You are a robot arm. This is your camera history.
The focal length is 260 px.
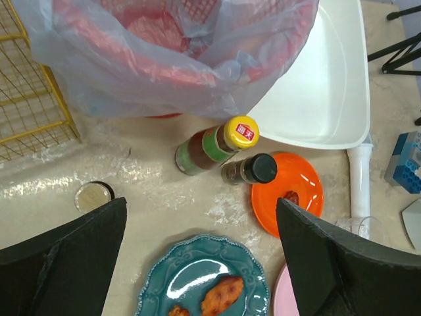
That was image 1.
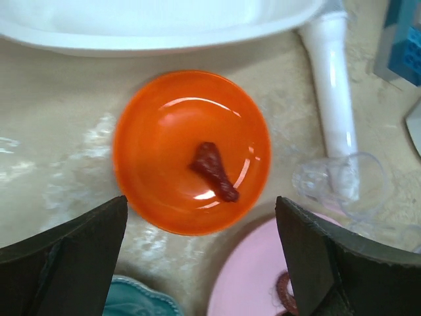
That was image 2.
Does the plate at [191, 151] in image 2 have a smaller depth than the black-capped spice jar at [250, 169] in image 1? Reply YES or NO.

YES

